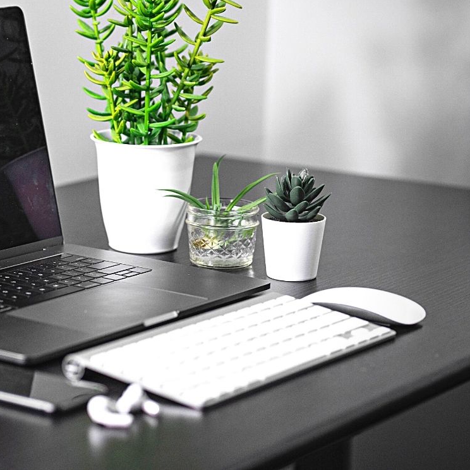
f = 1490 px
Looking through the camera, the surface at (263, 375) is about 44 in away.
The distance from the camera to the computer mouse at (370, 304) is 49 in.
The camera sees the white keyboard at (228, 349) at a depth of 46 in.
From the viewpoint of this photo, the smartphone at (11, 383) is 44 in away.
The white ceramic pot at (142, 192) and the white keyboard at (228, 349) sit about 13 in from each other.
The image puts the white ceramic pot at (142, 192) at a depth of 57 in.
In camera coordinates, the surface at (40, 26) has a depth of 77 in.
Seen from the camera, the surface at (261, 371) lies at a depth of 44 in.
